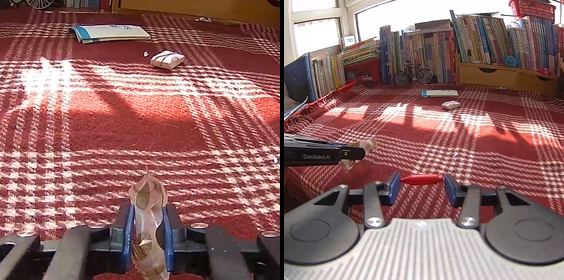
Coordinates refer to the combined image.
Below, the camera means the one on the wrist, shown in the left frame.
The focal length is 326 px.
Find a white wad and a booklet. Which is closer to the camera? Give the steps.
White wad: at (167, 59), depth ≈ 39.0 cm
Booklet: at (108, 32), depth ≈ 45.7 cm
Comparison: 39.0 < 45.7
Answer: white wad
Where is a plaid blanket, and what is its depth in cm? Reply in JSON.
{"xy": [65, 141], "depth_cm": 25.7}
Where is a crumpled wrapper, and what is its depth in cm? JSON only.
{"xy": [148, 206], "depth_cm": 13.4}
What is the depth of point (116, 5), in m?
0.602
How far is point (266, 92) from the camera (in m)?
0.383
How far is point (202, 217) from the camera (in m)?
0.213
